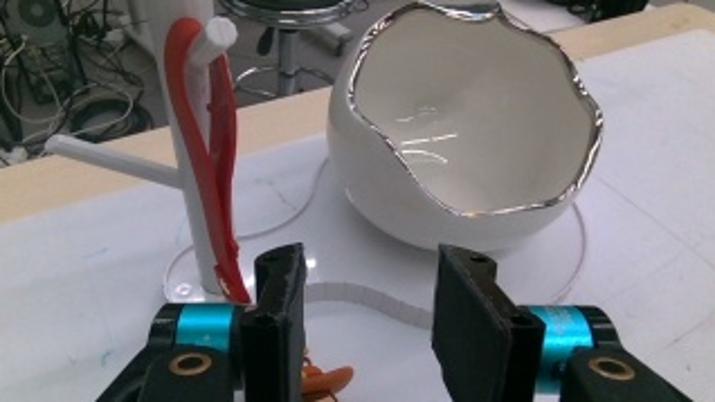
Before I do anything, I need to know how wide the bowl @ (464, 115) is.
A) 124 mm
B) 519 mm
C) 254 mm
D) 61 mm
A
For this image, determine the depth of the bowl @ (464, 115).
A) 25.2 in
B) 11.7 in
B
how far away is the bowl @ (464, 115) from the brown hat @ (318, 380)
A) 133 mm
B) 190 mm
B
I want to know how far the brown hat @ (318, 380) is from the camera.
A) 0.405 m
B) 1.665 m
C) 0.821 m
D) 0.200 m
D
